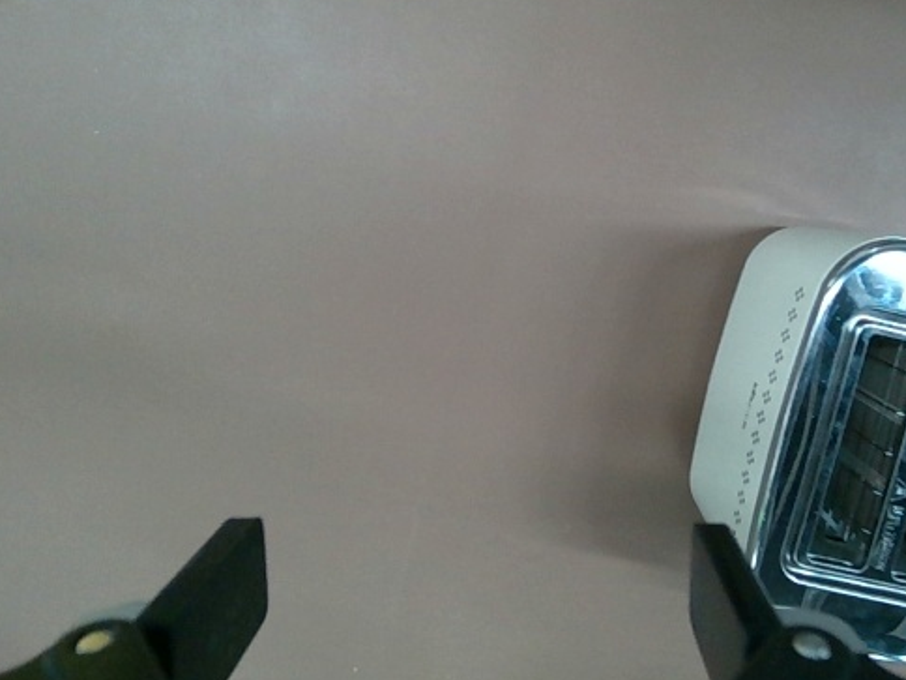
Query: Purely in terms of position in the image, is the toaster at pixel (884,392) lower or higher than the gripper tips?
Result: higher
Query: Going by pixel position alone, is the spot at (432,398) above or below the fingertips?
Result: above
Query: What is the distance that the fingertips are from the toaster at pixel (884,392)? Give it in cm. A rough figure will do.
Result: 34 cm
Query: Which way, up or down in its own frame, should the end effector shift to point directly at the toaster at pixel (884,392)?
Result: down
